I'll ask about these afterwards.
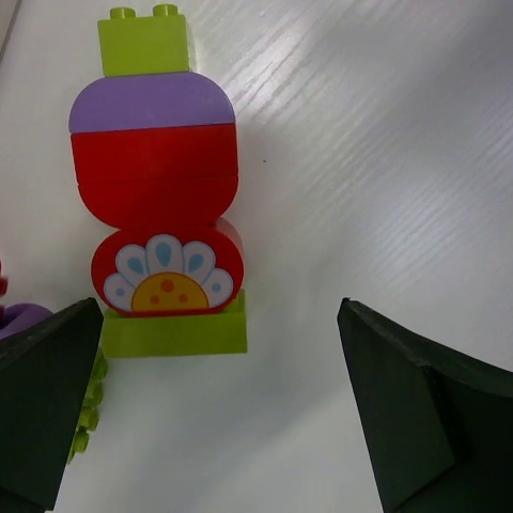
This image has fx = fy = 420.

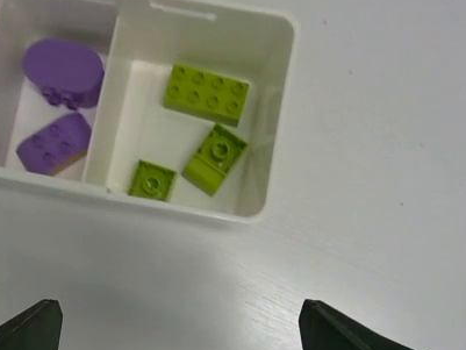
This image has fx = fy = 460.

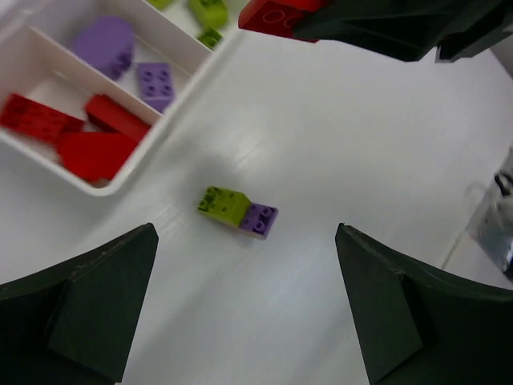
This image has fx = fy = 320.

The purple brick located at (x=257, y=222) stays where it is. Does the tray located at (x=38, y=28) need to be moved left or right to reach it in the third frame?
right
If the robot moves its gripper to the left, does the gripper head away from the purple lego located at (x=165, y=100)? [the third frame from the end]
no
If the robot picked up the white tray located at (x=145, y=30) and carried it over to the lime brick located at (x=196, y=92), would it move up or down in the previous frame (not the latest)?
down
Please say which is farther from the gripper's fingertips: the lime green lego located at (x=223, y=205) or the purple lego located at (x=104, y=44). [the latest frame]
the purple lego
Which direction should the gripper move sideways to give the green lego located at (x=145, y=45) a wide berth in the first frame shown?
right
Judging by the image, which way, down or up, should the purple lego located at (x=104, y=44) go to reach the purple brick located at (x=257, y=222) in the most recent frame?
down
